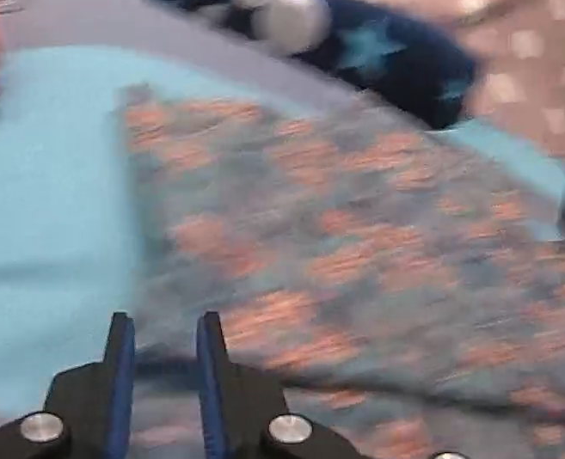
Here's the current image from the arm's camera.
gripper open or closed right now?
The gripper is open, with a gap between its fingers.
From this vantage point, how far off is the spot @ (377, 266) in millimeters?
274 millimetres.
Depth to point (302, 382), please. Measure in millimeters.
192 millimetres.
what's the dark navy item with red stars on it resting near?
The stars are light blue, not red.
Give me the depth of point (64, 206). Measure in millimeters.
209 millimetres.
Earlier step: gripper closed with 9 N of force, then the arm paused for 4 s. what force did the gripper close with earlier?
It closed with 9 N of force.
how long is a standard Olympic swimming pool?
50 metres
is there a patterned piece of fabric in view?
Yes, there's a patterned piece of fabric in view.
